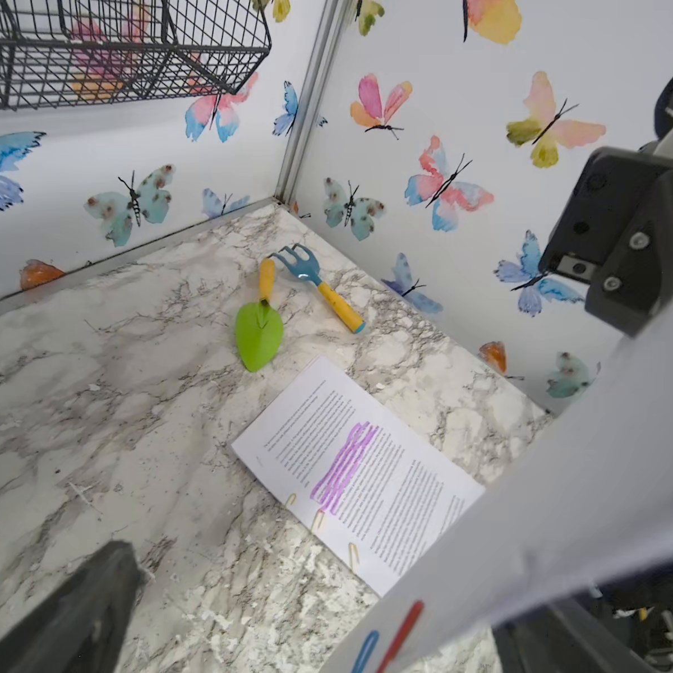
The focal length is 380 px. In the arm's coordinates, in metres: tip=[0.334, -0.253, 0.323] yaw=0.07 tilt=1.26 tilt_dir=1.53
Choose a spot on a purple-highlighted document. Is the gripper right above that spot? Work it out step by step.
Purple-highlighted document: pixel (360, 483)
Going straight down, the gripper lands: below the image
Error right in the image ~ 0.182 m
Error up in the image ~ 0.180 m
Image right, in the arm's axes = (cos(yaw), sin(yaw)) = (cos(0.07), sin(0.07)) = (0.998, 0.070)
Image up, in the arm's axes = (-sin(yaw), cos(yaw)) = (-0.070, 0.998)
Move = error right * image right + error up * image up = 0.182 * (0.998, 0.070) + 0.180 * (-0.070, 0.998) = (0.169, 0.192) m
New position = tip + move = (0.334, -0.253) + (0.169, 0.192) = (0.503, -0.061) m
Length of the move = sqrt(0.169**2 + 0.192**2) = 0.256 m
Lined up (within 0.02 m)? 0.256 >= 0.02, so no
